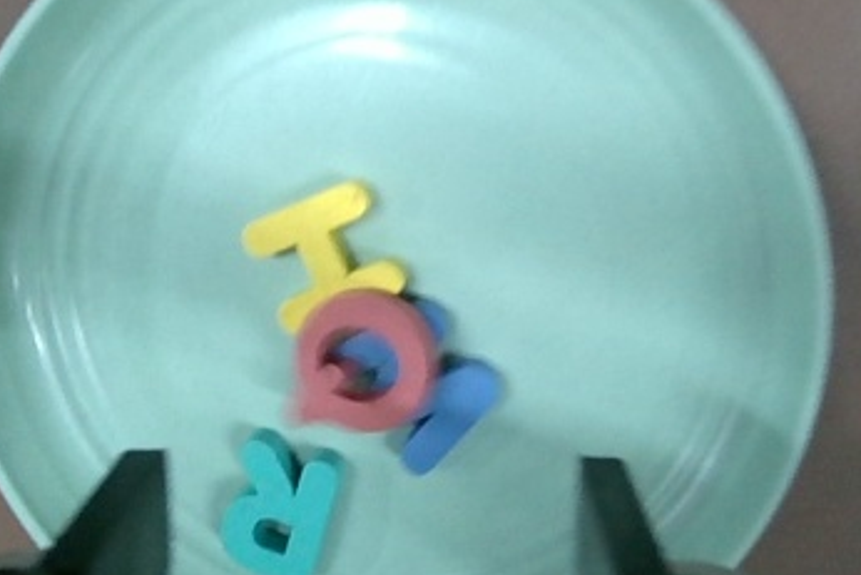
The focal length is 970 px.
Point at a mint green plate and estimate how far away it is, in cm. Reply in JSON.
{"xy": [434, 26], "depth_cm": 22.4}
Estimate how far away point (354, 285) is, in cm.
22.8
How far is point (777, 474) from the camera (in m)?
0.209
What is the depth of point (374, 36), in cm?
22.6
